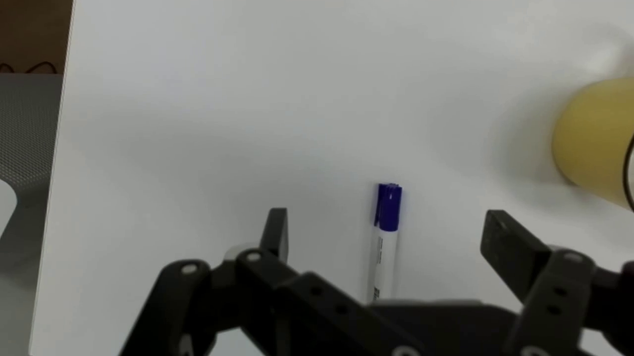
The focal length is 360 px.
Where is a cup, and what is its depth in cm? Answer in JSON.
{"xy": [592, 140], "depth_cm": 23.0}
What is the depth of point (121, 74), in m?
0.291
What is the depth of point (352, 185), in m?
0.301
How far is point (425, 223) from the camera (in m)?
0.304
